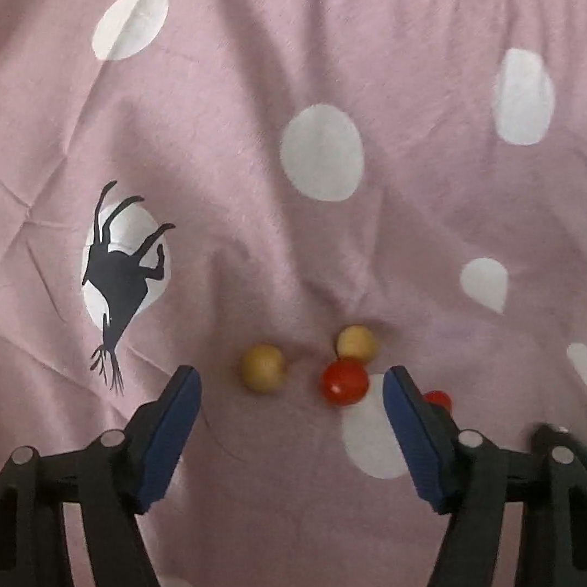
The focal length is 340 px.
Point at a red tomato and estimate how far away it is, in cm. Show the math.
Position in the image: (343, 381)
Endpoints: (320, 386), (368, 378)
Size in the image = sqrt((368 - 320)**2 + (386 - 378)**2) = 49 px
Physical size ~ 2.8 cm
Depth = focal length * physical size / size in the image = 340 * 2.8 / 49 = 19.4 cm
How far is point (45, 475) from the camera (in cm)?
5.9
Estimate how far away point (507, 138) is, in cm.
19.5
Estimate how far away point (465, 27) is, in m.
0.154
